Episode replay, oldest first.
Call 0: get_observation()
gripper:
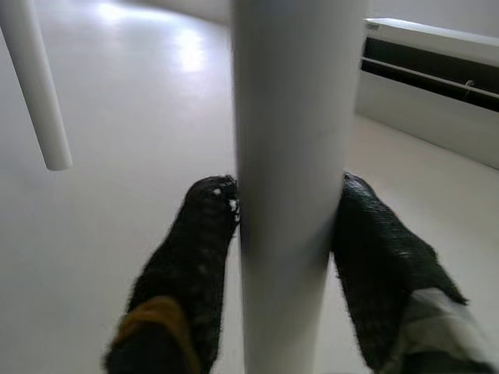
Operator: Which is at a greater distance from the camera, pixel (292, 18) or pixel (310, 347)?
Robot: Pixel (310, 347)
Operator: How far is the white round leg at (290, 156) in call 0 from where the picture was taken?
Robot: About 2.6 inches
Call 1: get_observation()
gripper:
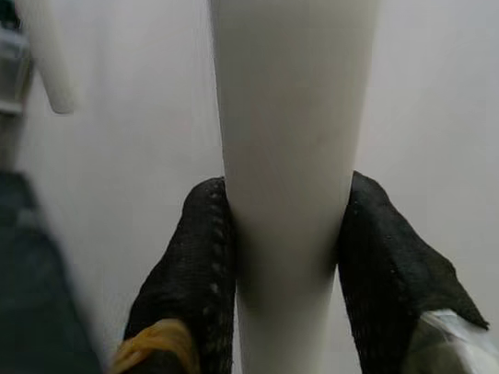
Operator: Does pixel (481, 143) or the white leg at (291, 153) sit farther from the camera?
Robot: Pixel (481, 143)
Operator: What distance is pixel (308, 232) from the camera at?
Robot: About 3.0 inches
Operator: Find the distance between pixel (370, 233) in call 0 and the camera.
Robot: About 2.6 inches
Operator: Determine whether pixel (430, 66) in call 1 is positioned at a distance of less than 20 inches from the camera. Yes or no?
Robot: Yes
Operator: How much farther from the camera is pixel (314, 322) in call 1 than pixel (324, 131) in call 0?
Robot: 1.0 inches
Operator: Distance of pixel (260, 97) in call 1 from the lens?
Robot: About 2.5 inches
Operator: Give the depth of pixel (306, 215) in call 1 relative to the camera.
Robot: About 2.9 inches
